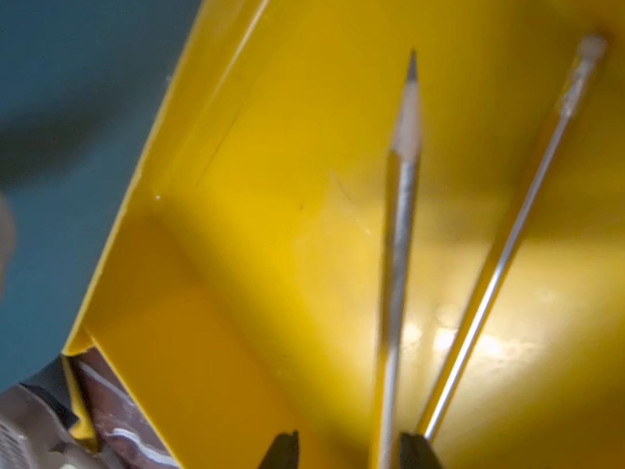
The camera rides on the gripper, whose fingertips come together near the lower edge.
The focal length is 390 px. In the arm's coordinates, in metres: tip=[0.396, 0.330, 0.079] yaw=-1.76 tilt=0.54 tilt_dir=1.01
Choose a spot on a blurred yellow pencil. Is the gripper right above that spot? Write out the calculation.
Blurred yellow pencil: pixel (401, 237)
Where the gripper would land: (431, 329)
Error right in the picture ~ -0.013 m
Error up in the picture ~ 0.032 m
Picture right, in the arm's axes = (cos(yaw), sin(yaw)) = (cos(-1.76), sin(-1.76)) = (-0.188, -0.982)
Picture up, in the arm's axes = (-sin(yaw), cos(yaw)) = (0.982, -0.188)
Move = error right * picture right + error up * picture up = -0.013 * (-0.188, -0.982) + 0.032 * (0.982, -0.188) = (0.034, 0.007) m
Target = tip + move = (0.396, 0.330) + (0.034, 0.007) = (0.430, 0.337) m
Distance to move = sqrt(0.034**2 + 0.007**2) = 0.035 m
Lined up (within 0.02 m)? 0.035 >= 0.02, so no
